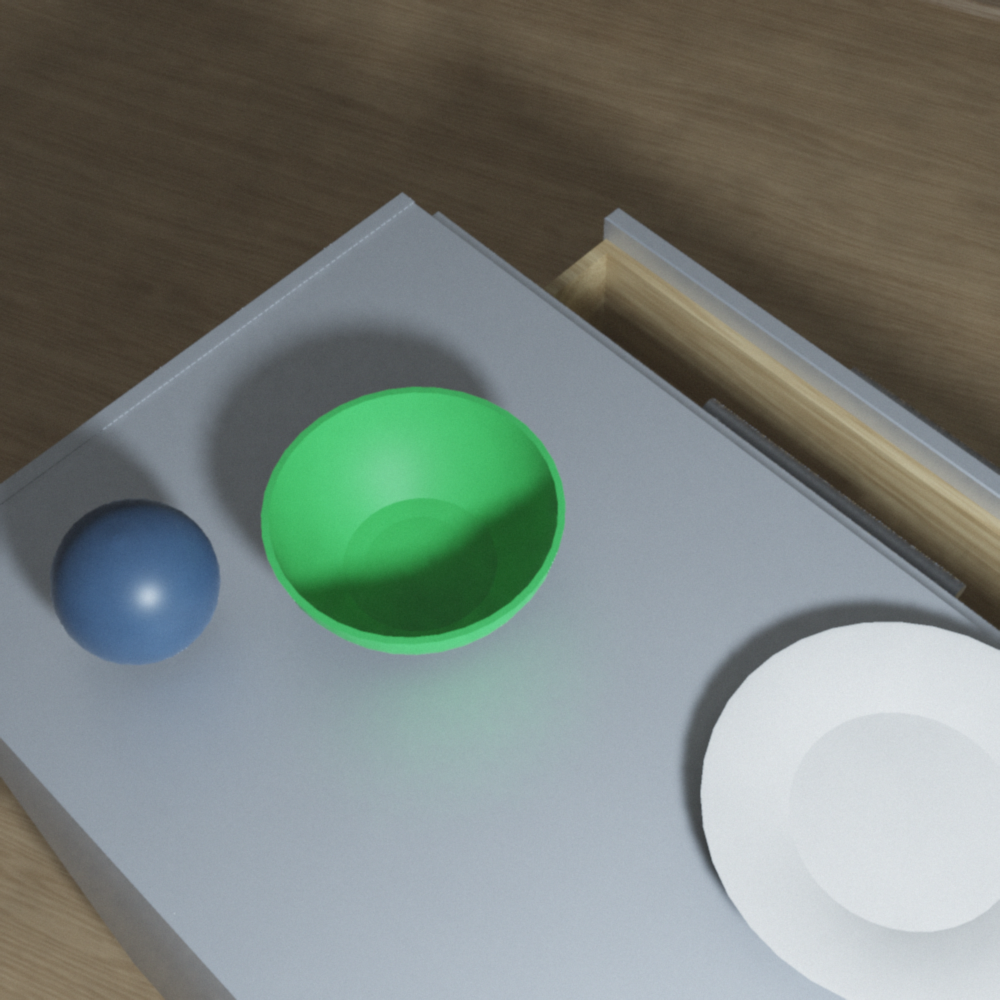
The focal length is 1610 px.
Camera distance of the bowl at <413, 519>? -> about 0.70 m
Which one is more in the foreground, the spot at pixel <36, 307> or the ball at <135, 581>? -> the ball at <135, 581>
How much farther from the camera is the spot at pixel <594, 229> than the spot at pixel <167, 995>? -> about 0.46 m
At what distance from the camera does the spot at pixel <623, 251> appear? -> about 0.97 m
How far does the ball at <135, 581> sit from the bowl at <413, 519>? -> about 0.13 m
Looking at this photo, what's the depth of the spot at pixel <615, 68>? -> about 1.63 m
Can you tell how far the spot at pixel <526, 260> is from the camera? -> about 1.50 m
What's the depth to the spot at pixel <543, 139>? -> about 1.58 m
